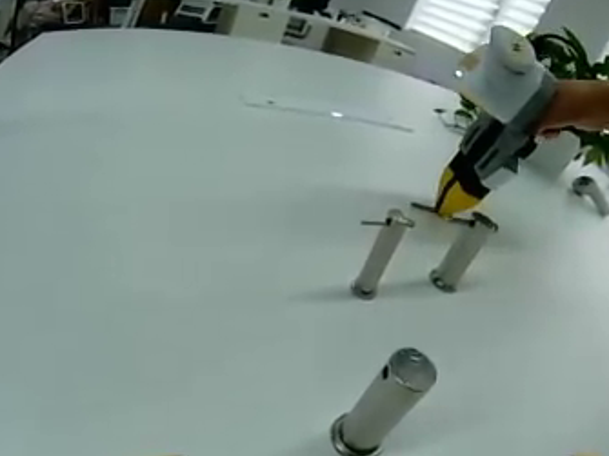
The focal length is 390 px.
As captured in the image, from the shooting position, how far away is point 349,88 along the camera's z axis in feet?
2.52

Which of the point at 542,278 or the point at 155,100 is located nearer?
the point at 542,278

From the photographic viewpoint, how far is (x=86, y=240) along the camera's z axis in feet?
0.75

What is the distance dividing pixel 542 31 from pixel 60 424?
11.195 feet

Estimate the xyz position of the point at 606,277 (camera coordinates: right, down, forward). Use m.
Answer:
(0.438, 0.055, 0.436)

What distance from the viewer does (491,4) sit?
2.88 m

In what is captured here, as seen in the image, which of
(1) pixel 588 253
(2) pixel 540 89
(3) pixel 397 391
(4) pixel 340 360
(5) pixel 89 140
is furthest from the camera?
(1) pixel 588 253

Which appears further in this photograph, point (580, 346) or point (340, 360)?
point (580, 346)

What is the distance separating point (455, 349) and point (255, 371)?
0.14 metres

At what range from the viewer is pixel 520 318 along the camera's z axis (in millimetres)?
284

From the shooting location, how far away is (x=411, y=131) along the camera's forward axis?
2.076 ft

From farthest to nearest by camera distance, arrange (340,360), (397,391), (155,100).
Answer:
(155,100)
(340,360)
(397,391)

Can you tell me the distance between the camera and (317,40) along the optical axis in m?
4.26

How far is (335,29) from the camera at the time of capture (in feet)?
12.22

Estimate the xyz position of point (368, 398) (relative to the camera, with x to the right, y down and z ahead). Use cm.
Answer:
(2.4, 6.8, 14.2)

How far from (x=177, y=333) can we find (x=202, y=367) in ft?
0.08

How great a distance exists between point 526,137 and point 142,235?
31.6 centimetres

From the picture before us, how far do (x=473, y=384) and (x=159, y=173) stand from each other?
0.29 meters

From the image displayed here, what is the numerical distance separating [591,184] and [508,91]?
0.73m

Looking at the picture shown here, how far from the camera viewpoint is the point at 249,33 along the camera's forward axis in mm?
2664

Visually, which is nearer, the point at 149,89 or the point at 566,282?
the point at 566,282

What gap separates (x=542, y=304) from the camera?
1.030ft

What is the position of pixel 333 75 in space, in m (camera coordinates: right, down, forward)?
(0.055, -0.351, 0.835)
